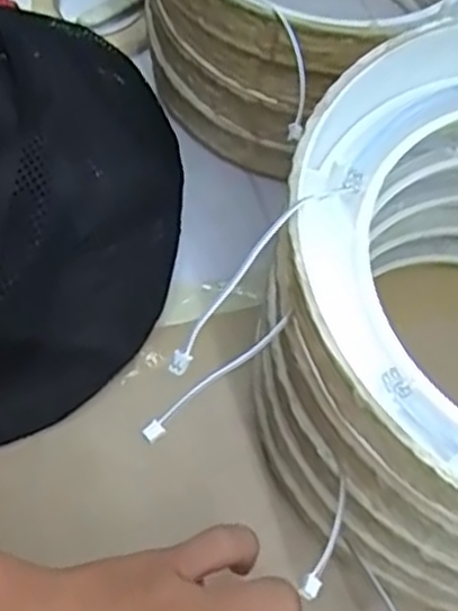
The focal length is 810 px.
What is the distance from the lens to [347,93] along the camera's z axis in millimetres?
315

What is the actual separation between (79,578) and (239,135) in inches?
10.06

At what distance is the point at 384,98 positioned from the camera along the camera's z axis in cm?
33.3

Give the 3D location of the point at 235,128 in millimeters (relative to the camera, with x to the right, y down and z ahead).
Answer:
(3, -99, 453)

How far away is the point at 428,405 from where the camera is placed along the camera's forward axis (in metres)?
0.276

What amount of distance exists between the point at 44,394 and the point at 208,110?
0.601ft

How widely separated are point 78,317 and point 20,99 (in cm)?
12.8

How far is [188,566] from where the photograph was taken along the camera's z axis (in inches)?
12.62

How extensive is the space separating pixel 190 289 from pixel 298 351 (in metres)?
0.163

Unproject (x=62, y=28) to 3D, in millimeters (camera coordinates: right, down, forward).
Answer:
(-107, -177, 504)

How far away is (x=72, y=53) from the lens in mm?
476

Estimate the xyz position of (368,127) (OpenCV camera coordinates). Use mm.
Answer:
(56, -73, 333)

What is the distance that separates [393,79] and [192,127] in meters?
0.167

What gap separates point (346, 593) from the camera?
1.250 feet

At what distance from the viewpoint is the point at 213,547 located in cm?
32.3

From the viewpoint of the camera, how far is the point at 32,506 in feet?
1.289

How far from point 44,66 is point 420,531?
0.316 m

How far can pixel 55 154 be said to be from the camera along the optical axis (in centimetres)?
41.5
